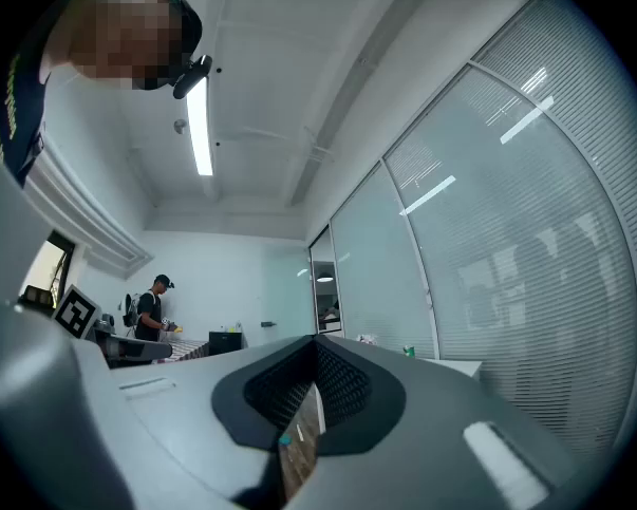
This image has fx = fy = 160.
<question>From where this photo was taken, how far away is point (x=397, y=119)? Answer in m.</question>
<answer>1.093 m.</answer>
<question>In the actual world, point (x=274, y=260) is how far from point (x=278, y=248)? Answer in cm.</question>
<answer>24.0 cm.</answer>
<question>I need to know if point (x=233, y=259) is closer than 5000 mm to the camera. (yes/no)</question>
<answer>Yes.</answer>
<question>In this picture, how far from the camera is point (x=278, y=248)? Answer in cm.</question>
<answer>282.7 cm.</answer>
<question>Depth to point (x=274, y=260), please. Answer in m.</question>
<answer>2.718 m.</answer>
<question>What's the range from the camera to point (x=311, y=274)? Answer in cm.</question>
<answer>290.0 cm.</answer>
